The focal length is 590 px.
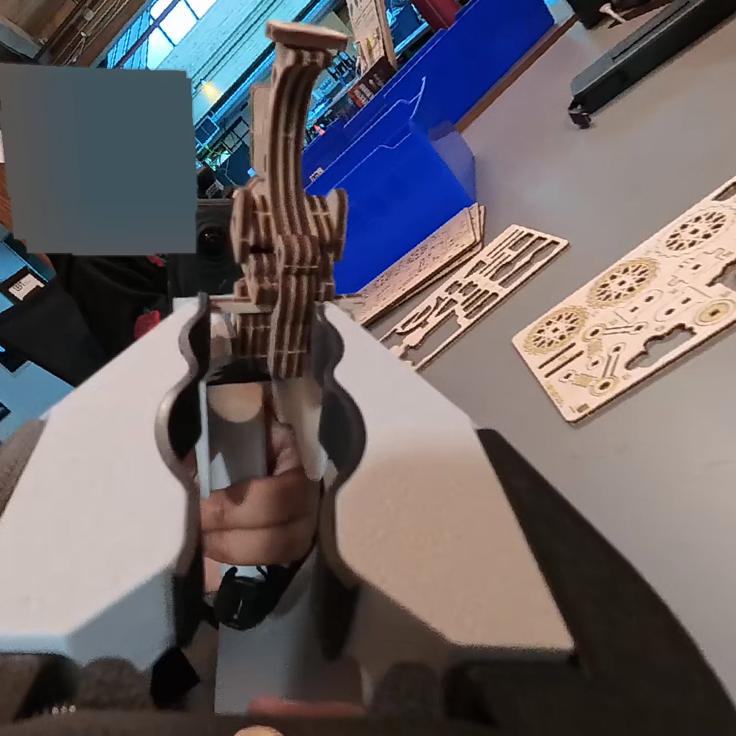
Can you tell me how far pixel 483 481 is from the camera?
8.8cm

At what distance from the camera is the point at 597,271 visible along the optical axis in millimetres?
340

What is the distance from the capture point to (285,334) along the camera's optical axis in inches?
6.02

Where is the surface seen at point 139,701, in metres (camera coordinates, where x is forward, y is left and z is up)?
(0.055, 0.023, -0.032)

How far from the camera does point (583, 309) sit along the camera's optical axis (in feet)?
1.045

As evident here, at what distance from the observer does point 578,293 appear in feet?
1.094

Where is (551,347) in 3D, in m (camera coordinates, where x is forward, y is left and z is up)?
(0.311, -0.085, 0.011)

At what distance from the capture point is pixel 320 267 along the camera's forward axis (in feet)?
0.491

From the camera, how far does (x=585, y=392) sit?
0.271 meters

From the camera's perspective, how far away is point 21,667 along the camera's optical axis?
2.20 inches

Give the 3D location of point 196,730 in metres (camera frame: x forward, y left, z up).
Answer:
(0.051, 0.016, -0.032)

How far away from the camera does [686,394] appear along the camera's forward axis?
23.8 cm
